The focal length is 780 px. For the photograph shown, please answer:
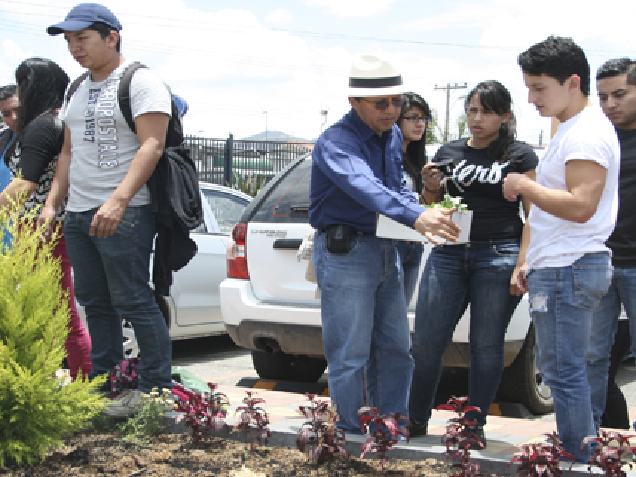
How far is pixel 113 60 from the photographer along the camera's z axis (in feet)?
12.5

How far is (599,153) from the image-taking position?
113 inches

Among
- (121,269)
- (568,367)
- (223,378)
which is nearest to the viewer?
(568,367)

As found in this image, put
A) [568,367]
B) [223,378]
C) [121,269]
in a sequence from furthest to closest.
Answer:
[223,378] → [121,269] → [568,367]

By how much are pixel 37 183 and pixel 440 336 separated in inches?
89.1

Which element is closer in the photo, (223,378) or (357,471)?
(357,471)

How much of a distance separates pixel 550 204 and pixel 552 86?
48 centimetres

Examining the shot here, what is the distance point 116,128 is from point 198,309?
305cm

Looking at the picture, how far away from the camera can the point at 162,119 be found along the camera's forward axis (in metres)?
3.67

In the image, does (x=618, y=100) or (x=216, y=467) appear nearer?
(x=216, y=467)

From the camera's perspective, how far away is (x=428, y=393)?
3745 mm

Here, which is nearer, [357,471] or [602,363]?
[357,471]

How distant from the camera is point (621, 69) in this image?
3.78 meters

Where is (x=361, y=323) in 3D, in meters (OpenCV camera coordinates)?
(0.19, 0.36, 3.35)

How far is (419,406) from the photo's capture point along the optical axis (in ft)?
12.3

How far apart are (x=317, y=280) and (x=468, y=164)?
948 millimetres

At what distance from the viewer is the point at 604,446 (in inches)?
110

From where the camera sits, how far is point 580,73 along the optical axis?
303 cm

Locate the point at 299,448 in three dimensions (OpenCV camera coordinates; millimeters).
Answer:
(-73, 820, 3047)

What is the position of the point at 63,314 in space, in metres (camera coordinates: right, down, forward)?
(-0.99, 0.29, 3.03)

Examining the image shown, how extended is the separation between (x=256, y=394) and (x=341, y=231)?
1.89 meters

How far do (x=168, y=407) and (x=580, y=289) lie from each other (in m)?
1.87

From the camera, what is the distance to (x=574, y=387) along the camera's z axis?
10.0ft
